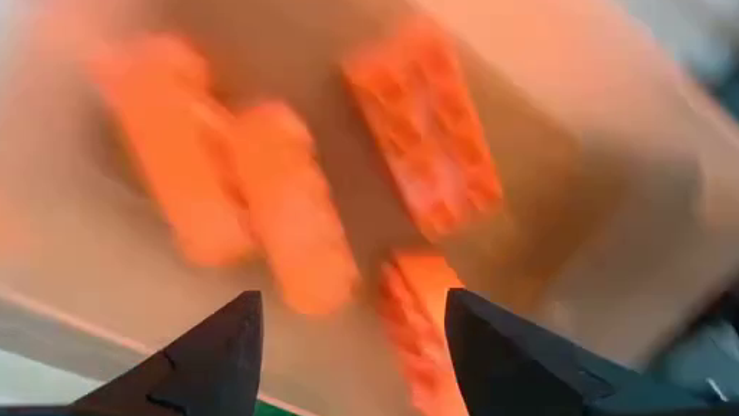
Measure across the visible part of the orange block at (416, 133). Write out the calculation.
Actual span ≈ 3.2 cm
Edge pixels: (381, 150), (473, 106)
Span in the image = √((473 − 381)² + (150 − 106)²) = 102 px
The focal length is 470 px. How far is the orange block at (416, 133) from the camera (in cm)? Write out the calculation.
Distance from the camera = focal length × actual span / span in the image = 470 × 3.2 / 102 = 14.7 cm
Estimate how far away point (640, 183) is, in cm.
19.1
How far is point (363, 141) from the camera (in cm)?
17.0
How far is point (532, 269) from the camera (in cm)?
20.2
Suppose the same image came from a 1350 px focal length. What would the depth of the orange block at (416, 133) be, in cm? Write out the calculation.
Distance from the camera = focal length × actual span / span in the image = 1350 × 3.2 / 102 = 42.4 cm
